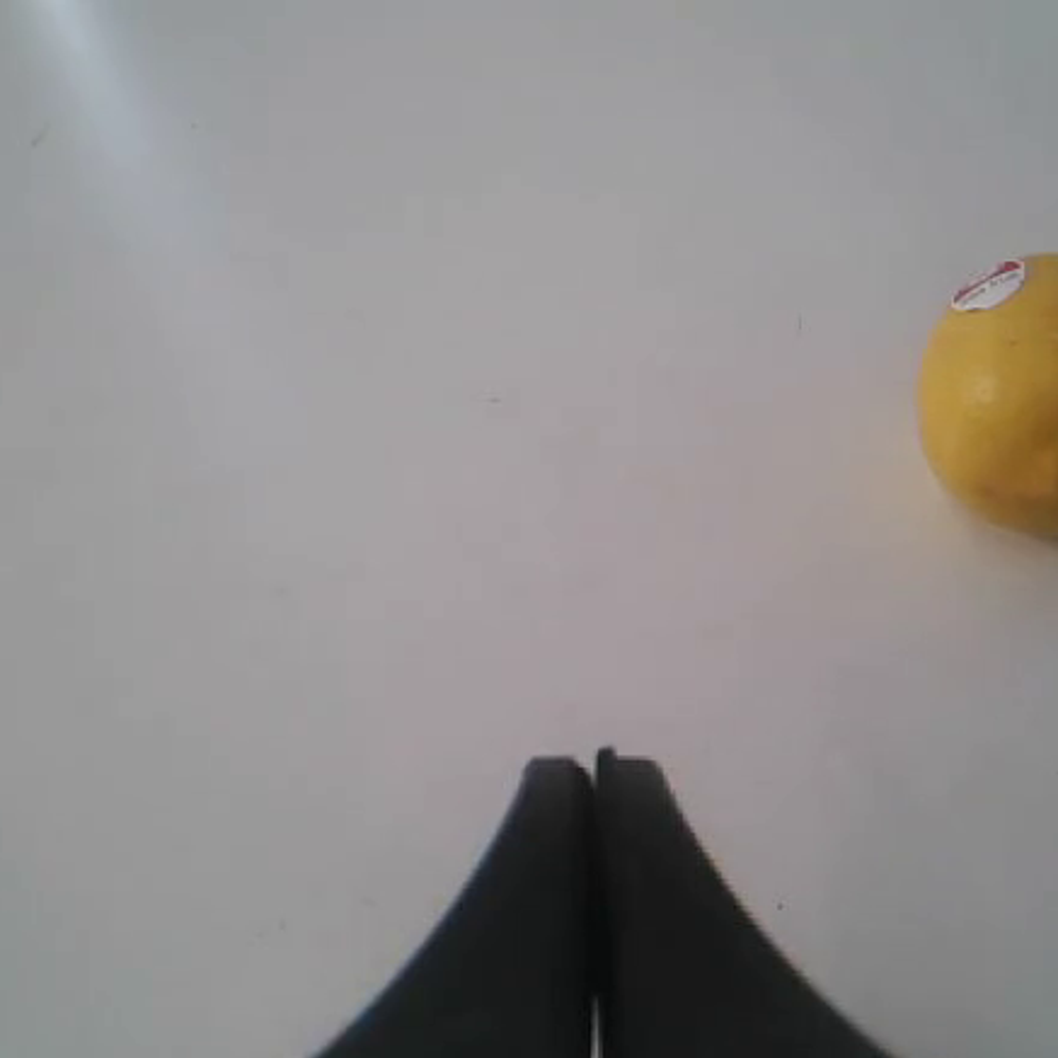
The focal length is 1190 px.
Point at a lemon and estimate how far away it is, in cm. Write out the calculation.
Location: (1056, 395)
Endpoints: (1056, 255), (1056, 538)
Apparent span = 538 - 255 = 283 px
True span ≈ 5.9 cm
Depth = focal length · true span / apparent span = 1190 · 5.9 / 283 = 24.8 cm
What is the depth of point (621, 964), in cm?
8.3
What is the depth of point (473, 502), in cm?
29.5
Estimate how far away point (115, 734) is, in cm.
26.0
